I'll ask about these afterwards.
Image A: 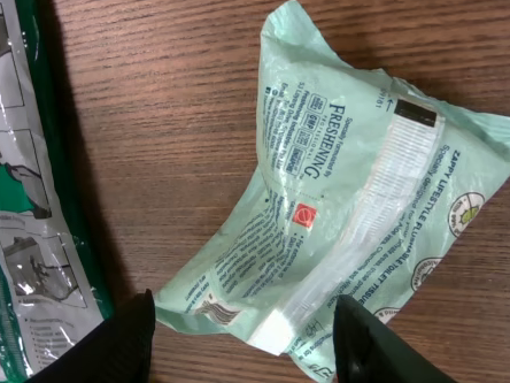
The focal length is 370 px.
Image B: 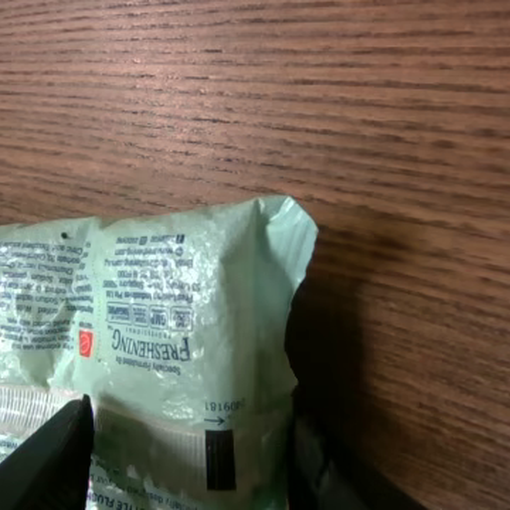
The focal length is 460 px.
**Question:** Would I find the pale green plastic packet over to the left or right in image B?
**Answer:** Left.

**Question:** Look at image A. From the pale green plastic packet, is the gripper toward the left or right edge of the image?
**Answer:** Left.

